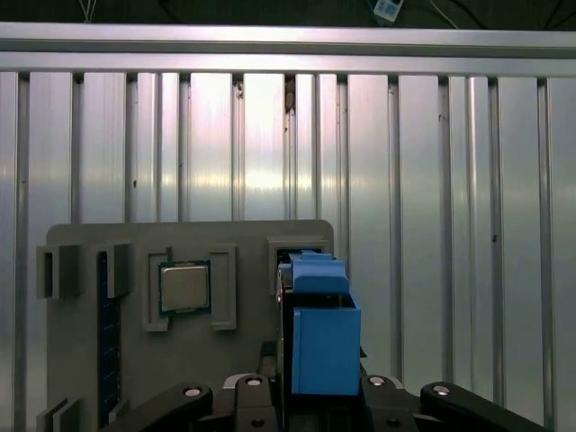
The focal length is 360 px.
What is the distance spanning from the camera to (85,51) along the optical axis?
10.63 inches

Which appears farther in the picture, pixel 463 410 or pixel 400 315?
pixel 400 315

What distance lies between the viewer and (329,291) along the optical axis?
0.116 metres

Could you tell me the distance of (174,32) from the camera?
0.885 feet

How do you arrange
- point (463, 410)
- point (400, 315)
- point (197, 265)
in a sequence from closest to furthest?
1. point (463, 410)
2. point (197, 265)
3. point (400, 315)

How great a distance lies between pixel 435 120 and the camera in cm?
27.8

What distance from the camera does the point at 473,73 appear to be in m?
0.279

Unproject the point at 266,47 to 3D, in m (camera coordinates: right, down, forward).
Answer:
(-0.015, -0.133, 0.272)

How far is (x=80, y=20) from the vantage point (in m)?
1.094

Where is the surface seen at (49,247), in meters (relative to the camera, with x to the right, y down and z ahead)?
(-0.156, 0.018, 0.233)

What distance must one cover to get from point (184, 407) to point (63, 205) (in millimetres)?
225

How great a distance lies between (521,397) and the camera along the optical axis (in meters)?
0.273

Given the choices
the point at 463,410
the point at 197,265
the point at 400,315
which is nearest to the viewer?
the point at 463,410

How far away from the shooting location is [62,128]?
26.6 centimetres

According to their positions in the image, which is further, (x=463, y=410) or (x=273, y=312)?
(x=273, y=312)

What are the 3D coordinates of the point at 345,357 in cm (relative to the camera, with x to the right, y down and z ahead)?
(1.8, 4.3, 11.1)

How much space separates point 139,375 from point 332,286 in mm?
205

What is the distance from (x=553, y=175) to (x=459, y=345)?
15.4cm

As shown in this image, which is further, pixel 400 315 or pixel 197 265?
pixel 400 315

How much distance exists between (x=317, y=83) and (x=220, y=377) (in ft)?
0.759

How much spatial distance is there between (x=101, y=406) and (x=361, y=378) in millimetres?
199

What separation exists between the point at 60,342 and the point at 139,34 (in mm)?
235

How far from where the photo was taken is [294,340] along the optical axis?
11.1 cm
